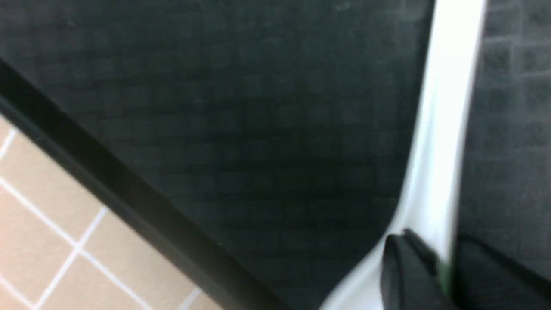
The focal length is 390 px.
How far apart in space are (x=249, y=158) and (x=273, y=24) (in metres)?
0.04

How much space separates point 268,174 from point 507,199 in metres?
0.08

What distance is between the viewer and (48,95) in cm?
14.8

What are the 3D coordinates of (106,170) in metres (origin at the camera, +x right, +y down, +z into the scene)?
(-0.067, 0.003, 0.147)

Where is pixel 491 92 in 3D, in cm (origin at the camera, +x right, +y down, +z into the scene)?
(6.2, -2.1, 11.6)

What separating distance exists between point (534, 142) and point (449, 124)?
0.081 feet

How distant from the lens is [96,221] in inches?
6.00

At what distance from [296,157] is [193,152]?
0.124 ft

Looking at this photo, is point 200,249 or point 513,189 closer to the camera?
point 513,189

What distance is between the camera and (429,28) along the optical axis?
0.12 m

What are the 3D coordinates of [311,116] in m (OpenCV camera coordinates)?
(0.009, -0.015, 0.129)

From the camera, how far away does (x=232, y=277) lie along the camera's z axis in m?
0.15

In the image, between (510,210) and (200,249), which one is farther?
(200,249)

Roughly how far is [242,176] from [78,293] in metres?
0.09

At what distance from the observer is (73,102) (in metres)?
0.15

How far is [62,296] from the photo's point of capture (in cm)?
16.2

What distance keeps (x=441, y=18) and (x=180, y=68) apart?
3.36 inches

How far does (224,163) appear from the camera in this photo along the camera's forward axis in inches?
5.46

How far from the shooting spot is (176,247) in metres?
0.15

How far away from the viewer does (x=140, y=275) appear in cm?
15.3
